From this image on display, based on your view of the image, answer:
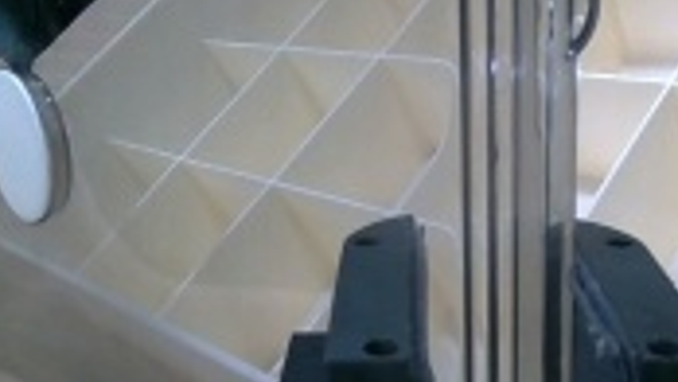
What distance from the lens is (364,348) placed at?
0.078 metres

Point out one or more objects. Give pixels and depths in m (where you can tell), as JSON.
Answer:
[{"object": "lid", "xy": [173, 64]}, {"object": "knob", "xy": [17, 138], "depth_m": 0.248}]

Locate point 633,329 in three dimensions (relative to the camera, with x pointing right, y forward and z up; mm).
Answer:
(27, 76, -13)

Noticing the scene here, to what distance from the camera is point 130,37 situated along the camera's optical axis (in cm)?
20.0

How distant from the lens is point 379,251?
0.099 m

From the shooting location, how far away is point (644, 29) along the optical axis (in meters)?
0.296

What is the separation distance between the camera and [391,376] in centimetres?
7.5

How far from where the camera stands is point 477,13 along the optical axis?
0.075 m

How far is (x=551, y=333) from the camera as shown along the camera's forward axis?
83 millimetres

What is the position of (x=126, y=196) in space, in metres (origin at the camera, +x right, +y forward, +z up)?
(-0.052, 0.216, -0.002)

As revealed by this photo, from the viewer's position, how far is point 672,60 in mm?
296
